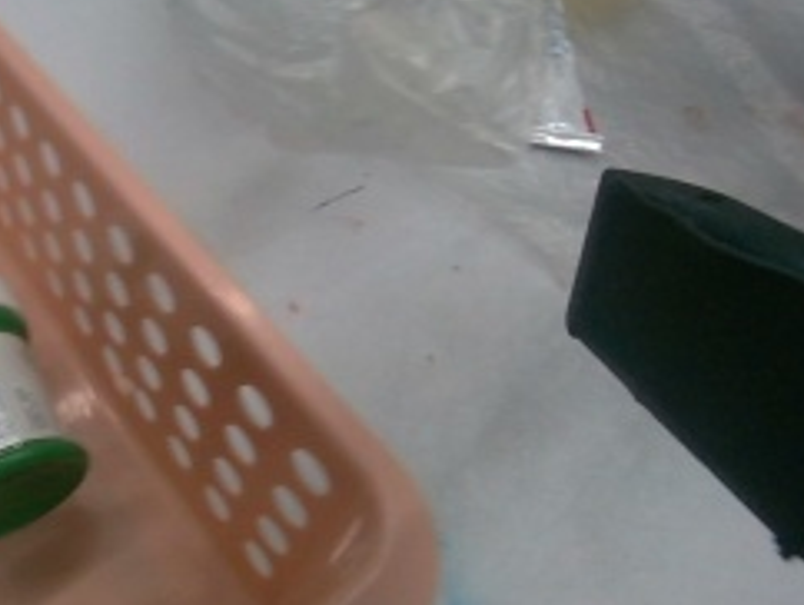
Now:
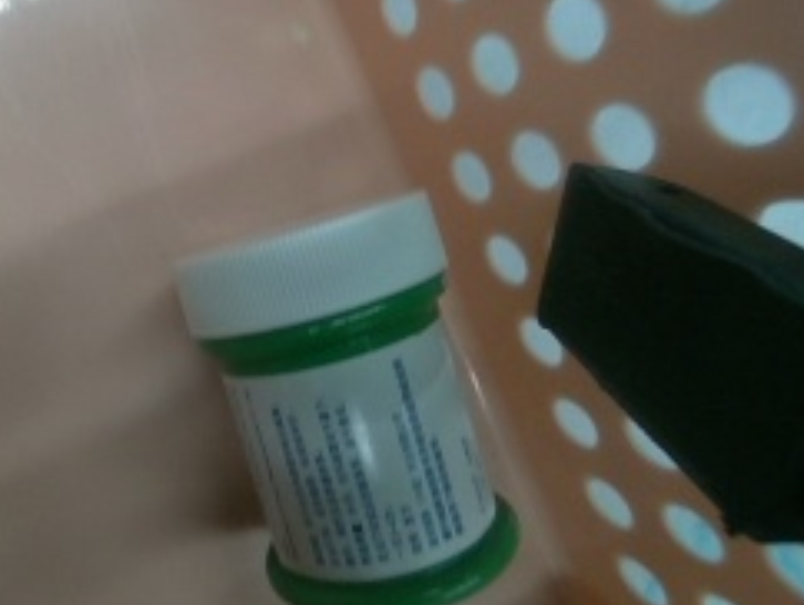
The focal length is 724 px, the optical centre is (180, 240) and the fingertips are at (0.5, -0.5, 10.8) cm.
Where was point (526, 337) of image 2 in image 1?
[107, 359]
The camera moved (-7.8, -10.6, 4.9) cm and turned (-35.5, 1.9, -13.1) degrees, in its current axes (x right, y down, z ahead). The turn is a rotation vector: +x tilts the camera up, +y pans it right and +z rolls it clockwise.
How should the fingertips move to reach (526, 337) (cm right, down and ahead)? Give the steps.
Same point in image 1: (107, 359)
Lens distortion: small
Without the rotation = (107, 359) rotated by (35.5, -1.9, 13.1) degrees = (102, -138)
Shift in y = -138 − 337 = -475 px
Pixels from centre = -138 − 240 = -378 px
Depth = (focal length × move down − pixels from centre × move ahead) ÷ shift = (724 × (-10.6) − (-378) × 4.9) ÷ (-475) = (-7674.4 − (-1852.2)) ÷ (-475) = -5822.2 ÷ (-475) = 12.3 cm
Right of the camera = (x − centre x) × depth ÷ focal length = (526 − 180) × 12.3 ÷ 724 = 5.9 cm
Down from the camera = (y − centre y) × depth ÷ focal length = (337 − 240) × 12.3 ÷ 724 = 1.6 cm
From the fingertips = (right, down, depth) − fingertips = (5.9, 1.6, 12.3) − (0.5, -0.5, 10.8) = (5.4, 2.1, 1.5) cm
Would closing now pinch that exact spot? no
